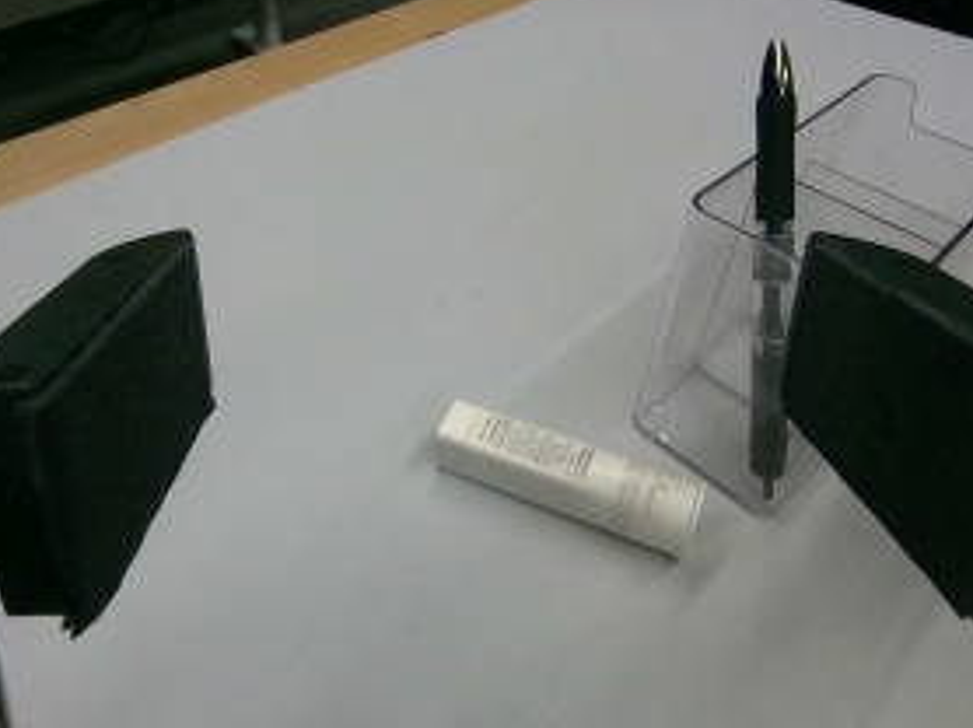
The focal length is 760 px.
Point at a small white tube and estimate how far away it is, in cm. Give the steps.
Location: (572, 477)
Endpoints: (440, 435), (696, 520)
Size in the image = sqrt((696 - 440)**2 + (520 - 435)**2) = 270 px
Physical size ~ 8.5 cm
Depth = focal length * physical size / size in the image = 760 * 8.5 / 270 = 23.9 cm
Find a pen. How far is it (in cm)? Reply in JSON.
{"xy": [778, 92], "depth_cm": 22.5}
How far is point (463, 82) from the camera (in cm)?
49.1
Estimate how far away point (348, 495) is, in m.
0.263
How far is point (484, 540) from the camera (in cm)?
25.0
